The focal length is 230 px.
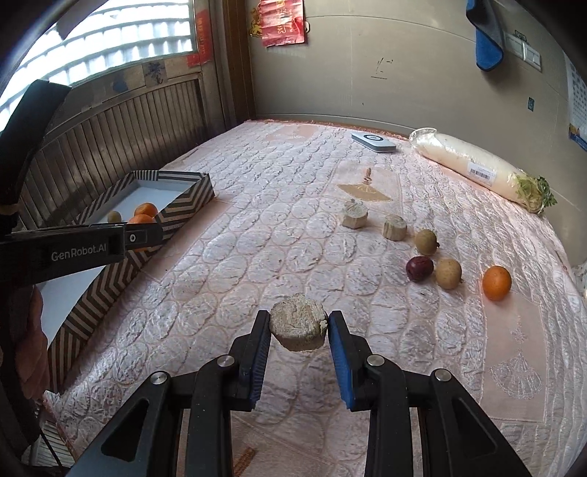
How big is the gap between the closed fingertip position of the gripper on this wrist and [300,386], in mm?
44

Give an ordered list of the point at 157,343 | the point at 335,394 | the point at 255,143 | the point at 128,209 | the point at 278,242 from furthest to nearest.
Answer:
the point at 255,143 → the point at 128,209 → the point at 278,242 → the point at 157,343 → the point at 335,394

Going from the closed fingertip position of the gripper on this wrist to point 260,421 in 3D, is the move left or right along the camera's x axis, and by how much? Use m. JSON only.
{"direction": "left", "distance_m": 0.023}

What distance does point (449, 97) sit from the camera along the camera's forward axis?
1.471 feet

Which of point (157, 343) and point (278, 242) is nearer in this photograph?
point (157, 343)

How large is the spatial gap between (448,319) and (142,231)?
24.9 centimetres

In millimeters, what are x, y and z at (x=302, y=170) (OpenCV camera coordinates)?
(11, -140, 330)

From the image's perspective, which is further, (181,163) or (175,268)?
(181,163)

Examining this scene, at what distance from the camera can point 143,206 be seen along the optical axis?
238mm

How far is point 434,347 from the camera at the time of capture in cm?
13.8

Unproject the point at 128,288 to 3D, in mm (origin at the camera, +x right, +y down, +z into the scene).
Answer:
(-173, 29, 188)

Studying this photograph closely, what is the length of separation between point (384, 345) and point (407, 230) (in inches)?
5.41

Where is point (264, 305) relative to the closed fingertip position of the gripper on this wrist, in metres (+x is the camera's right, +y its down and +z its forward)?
(-0.025, -0.002, 0.044)

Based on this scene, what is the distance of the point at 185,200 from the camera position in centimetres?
24.0

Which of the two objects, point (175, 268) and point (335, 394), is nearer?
point (335, 394)

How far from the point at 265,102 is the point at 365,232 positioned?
0.778 metres

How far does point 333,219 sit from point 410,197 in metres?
0.127

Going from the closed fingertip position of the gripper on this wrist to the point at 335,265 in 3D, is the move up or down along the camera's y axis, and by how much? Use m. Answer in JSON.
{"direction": "up", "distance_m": 0.032}

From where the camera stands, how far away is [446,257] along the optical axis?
197 millimetres

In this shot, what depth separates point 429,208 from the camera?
0.830ft

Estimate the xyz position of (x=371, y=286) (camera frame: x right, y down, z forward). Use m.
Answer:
(0.063, 0.021, 0.179)

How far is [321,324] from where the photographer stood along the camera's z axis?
0.365 ft

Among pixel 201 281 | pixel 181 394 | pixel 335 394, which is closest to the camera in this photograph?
pixel 181 394

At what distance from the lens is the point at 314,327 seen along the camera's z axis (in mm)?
110

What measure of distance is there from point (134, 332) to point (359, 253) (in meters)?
0.219

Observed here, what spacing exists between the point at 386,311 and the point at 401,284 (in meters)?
0.033

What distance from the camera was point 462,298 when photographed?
16.3 cm
